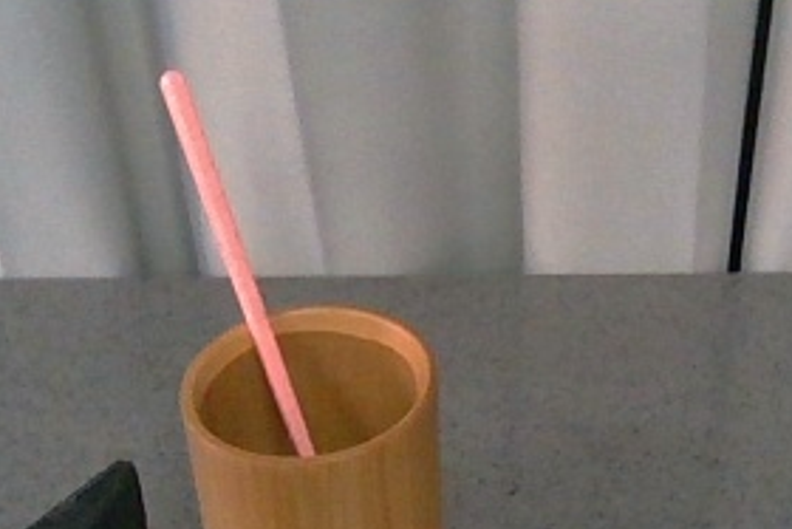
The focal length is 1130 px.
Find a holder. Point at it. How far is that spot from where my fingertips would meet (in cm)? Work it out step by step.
Where the fingertips would meet: at (581, 496), depth ~ 10.0 cm
Holder: at (321, 524), depth ~ 33.8 cm
Forward = object depth - fingertip depth = 33.8 - 10.0 = 23.8 cm
Right of the fingertips ~ -6.0 cm
Down from the fingertips ~ 6.2 cm
Straight-line distance = sqrt(forward**2 + right**2 + down**2) = sqrt(23.8**2 + (-6.0)**2 + 6.2**2) = 25.3 cm
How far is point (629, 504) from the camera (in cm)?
48.9
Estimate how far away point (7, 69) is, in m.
0.589
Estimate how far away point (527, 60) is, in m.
0.596
